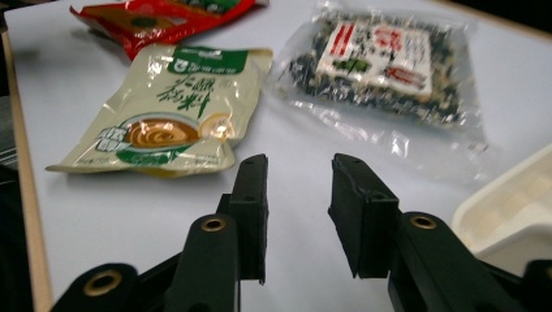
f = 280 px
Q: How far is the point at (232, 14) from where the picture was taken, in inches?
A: 14.0 inches
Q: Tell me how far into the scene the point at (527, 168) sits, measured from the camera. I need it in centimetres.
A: 13.5 centimetres
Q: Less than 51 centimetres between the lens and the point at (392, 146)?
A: yes
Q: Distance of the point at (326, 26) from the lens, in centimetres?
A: 31.5 centimetres
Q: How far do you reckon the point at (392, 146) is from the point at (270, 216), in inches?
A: 4.3 inches
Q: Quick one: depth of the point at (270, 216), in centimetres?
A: 17.8 centimetres
